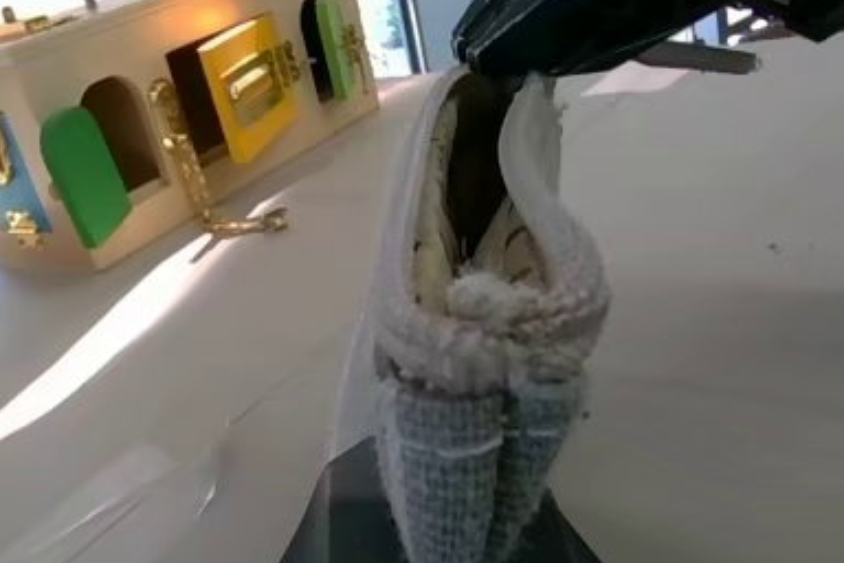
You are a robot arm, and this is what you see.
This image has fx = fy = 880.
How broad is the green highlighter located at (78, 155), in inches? approx. 1.4 inches
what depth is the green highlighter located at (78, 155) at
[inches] approx. 18.7 inches
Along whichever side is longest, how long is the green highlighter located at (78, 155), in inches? approx. 2.8 inches
